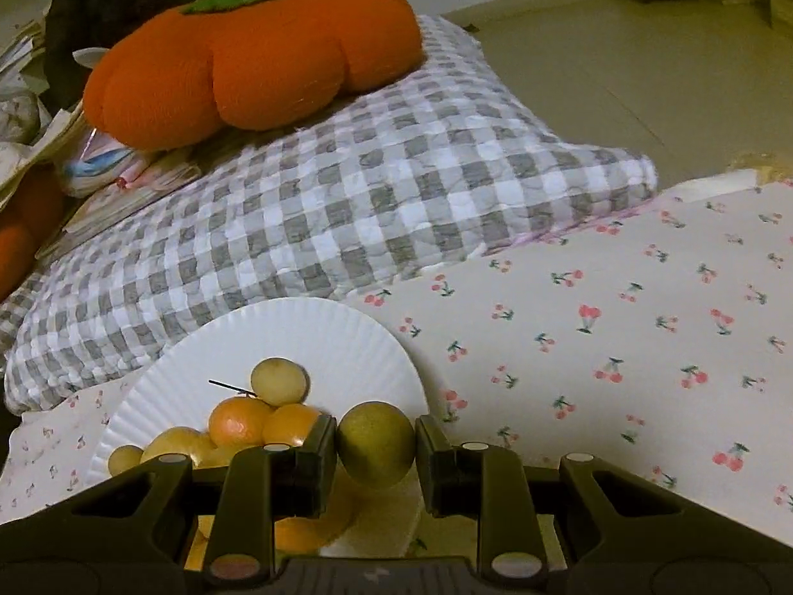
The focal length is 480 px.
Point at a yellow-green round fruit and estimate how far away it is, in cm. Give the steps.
Position in the image: (377, 452)
Edges: (374, 401), (379, 489)
Size in the image = sqrt((379 - 374)^2 + (489 - 401)^2) = 88 px
Actual size ≈ 2.6 cm
Depth = focal length * actual size / size in the image = 480 * 2.6 / 88 = 14.2 cm
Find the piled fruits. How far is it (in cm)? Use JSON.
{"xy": [244, 426], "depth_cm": 22.4}
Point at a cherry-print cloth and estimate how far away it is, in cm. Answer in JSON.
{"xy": [668, 330], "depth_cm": 21.1}
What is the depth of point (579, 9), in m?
1.567
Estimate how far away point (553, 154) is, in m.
0.280
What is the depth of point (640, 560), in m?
0.052
